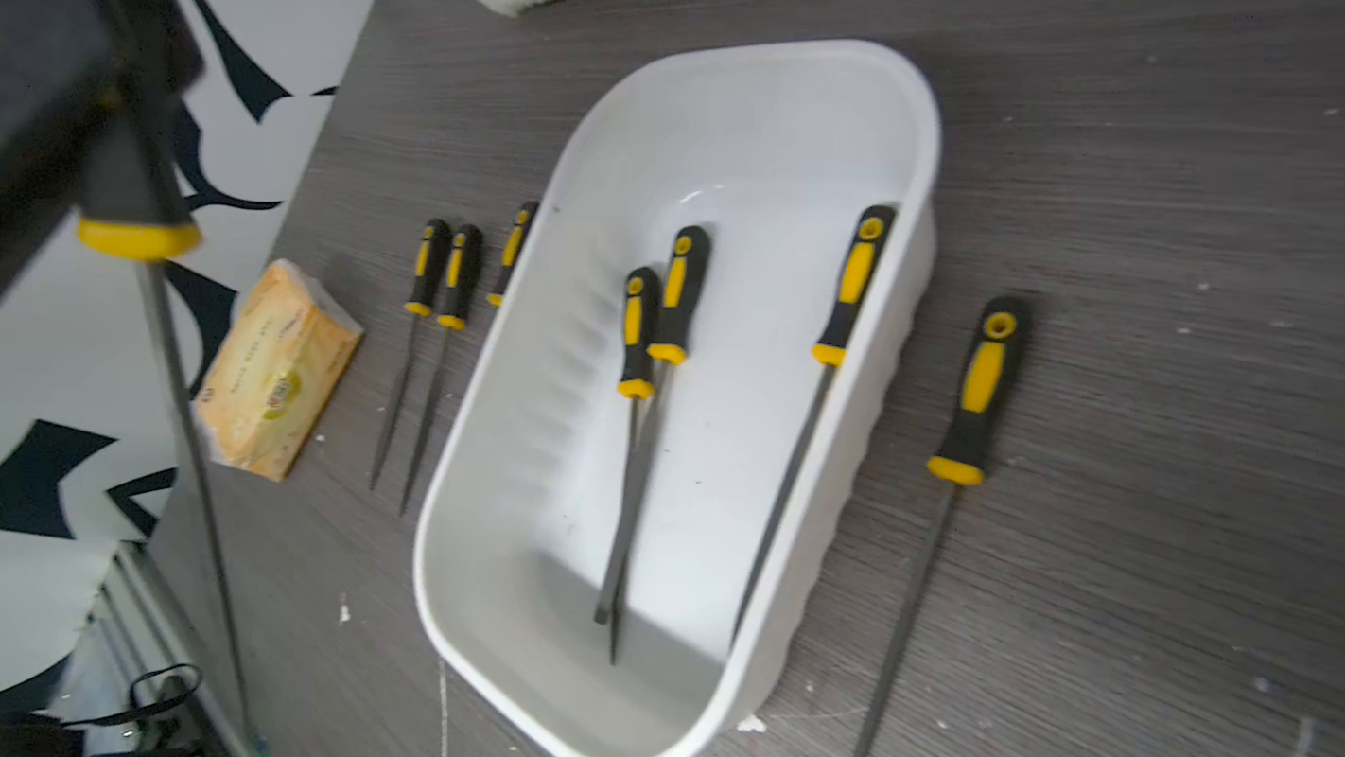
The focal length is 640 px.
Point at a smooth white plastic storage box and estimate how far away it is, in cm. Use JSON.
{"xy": [754, 142], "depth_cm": 27.0}
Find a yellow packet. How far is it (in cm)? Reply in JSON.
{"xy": [293, 335], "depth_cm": 44.3}
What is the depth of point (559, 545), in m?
0.312
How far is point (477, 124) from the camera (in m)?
0.458
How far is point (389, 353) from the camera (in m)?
0.450
